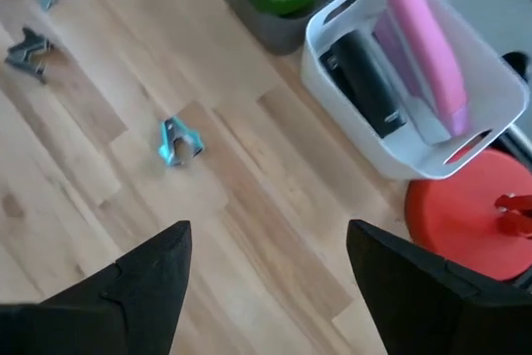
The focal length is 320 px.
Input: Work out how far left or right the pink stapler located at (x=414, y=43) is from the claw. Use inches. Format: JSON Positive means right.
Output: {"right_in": 6.3}
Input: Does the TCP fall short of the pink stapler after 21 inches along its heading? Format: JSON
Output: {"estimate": false}
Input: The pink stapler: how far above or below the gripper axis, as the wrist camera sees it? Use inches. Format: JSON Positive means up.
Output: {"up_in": 2.8}
